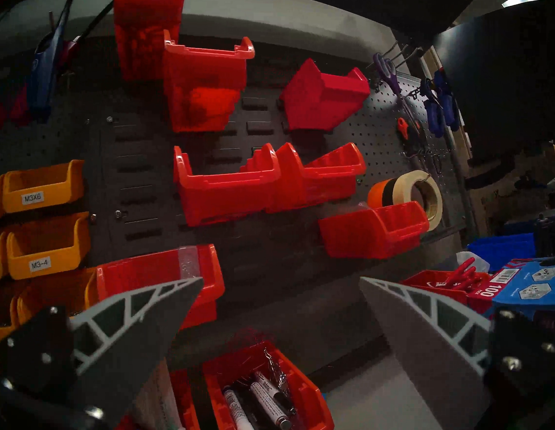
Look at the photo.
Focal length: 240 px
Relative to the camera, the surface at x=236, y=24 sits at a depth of 59 cm.
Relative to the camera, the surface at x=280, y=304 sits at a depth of 40 cm.
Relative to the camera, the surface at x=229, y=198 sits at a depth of 24 cm.
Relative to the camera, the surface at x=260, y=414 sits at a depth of 23 cm.
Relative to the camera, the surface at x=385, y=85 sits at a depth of 63 cm.
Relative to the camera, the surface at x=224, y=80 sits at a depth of 27 cm.
